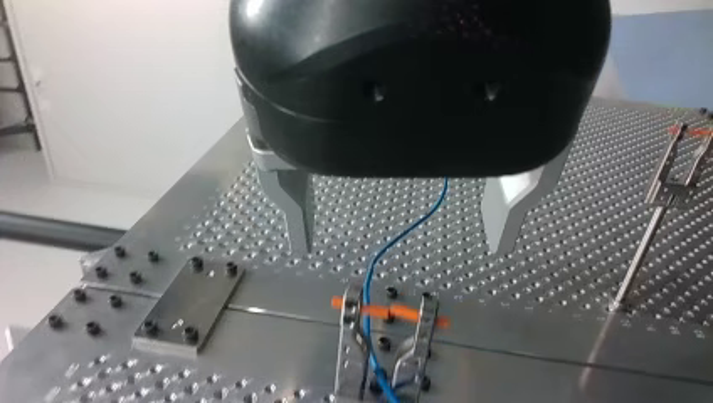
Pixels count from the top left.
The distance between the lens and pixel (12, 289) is 140 cm.
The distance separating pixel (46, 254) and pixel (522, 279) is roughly 152 cm.
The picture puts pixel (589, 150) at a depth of 75 cm.
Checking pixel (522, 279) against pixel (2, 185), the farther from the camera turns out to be pixel (2, 185).
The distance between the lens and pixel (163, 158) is 173 cm.
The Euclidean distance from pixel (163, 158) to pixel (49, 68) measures 44 cm.
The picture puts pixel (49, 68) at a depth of 163 cm.
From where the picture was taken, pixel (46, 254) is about 153 cm away.
